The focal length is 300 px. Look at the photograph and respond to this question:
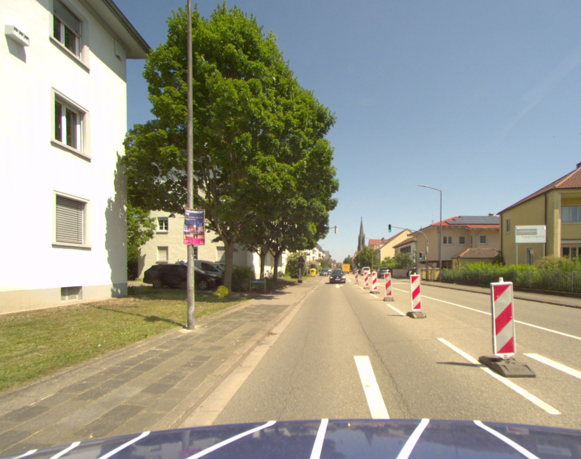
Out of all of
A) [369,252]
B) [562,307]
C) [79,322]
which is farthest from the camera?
[369,252]

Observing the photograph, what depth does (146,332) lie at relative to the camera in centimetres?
688

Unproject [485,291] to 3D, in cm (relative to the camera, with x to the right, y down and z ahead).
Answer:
(1205, 378, 1672)

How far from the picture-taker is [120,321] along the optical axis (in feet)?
26.6

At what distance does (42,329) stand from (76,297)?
3.73 metres

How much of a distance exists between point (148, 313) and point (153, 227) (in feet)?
75.4

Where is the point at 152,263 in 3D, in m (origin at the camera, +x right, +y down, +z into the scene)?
(-13.64, 3.68, 31.69)

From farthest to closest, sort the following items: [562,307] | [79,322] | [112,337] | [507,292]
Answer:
[507,292] → [562,307] → [79,322] → [112,337]

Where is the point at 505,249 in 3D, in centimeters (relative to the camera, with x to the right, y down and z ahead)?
(2063, 185, 2614)

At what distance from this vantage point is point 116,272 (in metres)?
12.2

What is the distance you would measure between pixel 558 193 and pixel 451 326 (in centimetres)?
1876

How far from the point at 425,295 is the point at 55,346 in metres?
15.5

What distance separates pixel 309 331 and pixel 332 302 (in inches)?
253

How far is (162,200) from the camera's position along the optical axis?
12711 mm

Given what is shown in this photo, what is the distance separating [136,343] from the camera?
19.8 ft

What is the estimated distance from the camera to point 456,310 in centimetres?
996

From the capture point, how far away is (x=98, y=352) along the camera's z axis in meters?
5.41

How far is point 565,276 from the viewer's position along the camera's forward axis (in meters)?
12.8

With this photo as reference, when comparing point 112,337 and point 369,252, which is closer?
point 112,337

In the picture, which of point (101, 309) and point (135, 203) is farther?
point (135, 203)

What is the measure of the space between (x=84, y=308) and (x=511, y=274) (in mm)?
20967

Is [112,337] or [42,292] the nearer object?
[112,337]

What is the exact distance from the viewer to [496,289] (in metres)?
17.2
